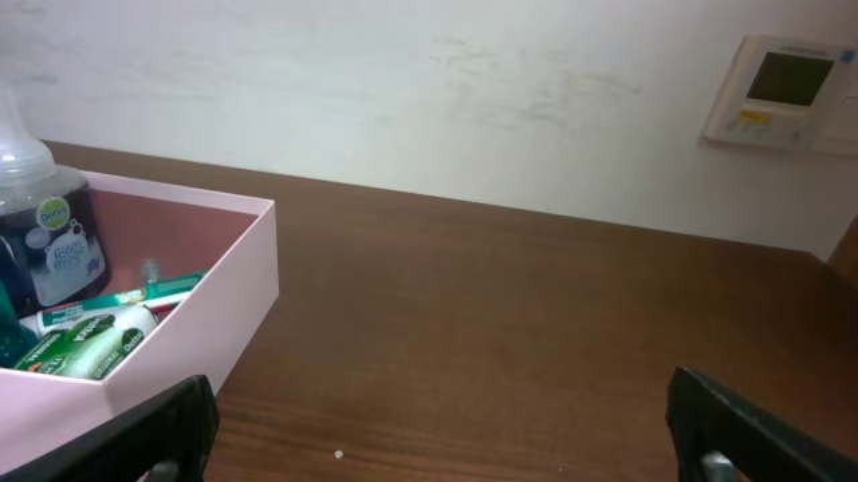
required lateral move for the toothpaste tube located at (165,293) - left
the toothpaste tube located at (165,293) offset from the gripper tips along pointing direction - 8.5 in
